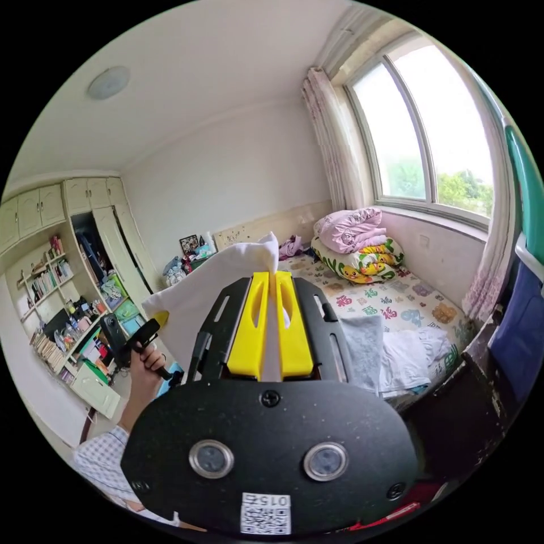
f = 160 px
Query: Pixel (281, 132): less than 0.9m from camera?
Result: No.
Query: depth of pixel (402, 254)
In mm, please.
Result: Approximately 1322mm.
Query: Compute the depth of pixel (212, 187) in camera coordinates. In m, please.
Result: Approximately 2.56m.
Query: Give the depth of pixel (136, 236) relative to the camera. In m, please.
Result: Approximately 2.67m.
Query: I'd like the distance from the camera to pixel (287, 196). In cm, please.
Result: Approximately 274cm.
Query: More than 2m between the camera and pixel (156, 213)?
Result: Yes.
